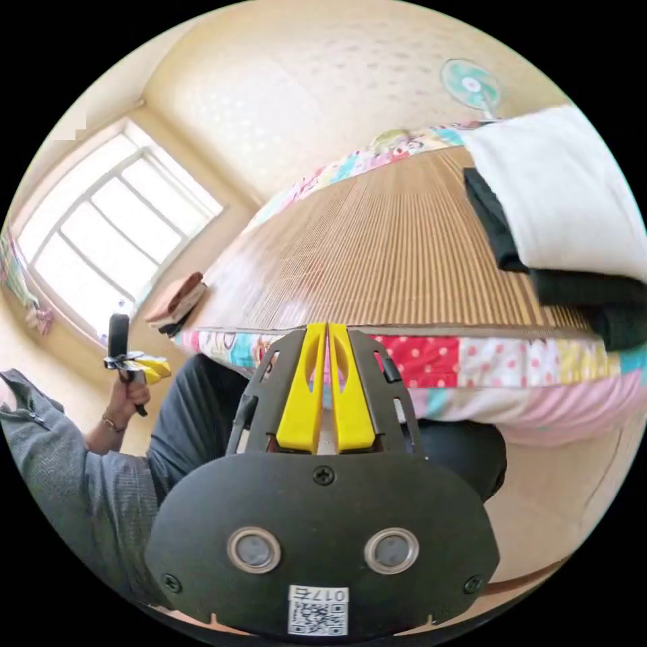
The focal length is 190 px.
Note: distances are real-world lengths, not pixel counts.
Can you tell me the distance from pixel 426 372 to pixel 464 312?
0.074 m

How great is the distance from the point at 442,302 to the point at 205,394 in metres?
0.538

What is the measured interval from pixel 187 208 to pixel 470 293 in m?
2.496

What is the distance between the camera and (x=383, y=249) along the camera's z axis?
0.279 meters

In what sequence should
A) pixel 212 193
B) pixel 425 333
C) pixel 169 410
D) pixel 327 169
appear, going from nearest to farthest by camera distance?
pixel 425 333, pixel 169 410, pixel 327 169, pixel 212 193

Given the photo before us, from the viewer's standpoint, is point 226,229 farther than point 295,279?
Yes

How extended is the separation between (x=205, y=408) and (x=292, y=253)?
1.498ft

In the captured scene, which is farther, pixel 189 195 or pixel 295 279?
pixel 189 195

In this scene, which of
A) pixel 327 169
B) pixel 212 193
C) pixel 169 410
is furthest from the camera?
pixel 212 193

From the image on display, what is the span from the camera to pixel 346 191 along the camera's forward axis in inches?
22.11

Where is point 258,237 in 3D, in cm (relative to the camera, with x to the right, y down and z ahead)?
(-32.6, -46.8, 85.0)

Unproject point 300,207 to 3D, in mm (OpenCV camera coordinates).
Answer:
(-100, -560, 746)

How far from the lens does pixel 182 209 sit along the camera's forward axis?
145.6cm

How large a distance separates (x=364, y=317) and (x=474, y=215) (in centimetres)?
27.2

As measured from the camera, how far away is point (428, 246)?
23.5 centimetres

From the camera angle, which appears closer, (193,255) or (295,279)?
(295,279)

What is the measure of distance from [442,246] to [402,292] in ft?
0.344

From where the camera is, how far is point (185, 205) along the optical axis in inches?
57.76

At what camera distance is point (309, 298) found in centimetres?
30.8

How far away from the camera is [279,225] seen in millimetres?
744

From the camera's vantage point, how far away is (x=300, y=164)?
126.3 cm

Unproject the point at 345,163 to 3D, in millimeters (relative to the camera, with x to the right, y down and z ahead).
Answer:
(149, -1098, 943)

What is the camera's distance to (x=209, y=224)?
155.1 cm
